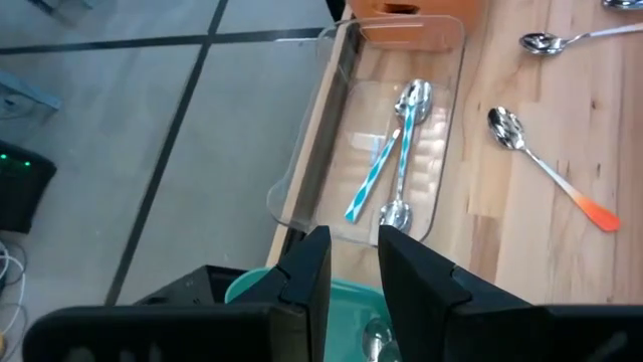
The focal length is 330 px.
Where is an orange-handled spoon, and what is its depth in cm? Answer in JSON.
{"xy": [505, 126], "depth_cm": 36.7}
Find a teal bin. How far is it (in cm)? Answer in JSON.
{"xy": [358, 305], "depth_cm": 37.4}
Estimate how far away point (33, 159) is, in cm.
195.3
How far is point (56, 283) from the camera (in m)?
1.718
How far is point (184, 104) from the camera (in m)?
1.806
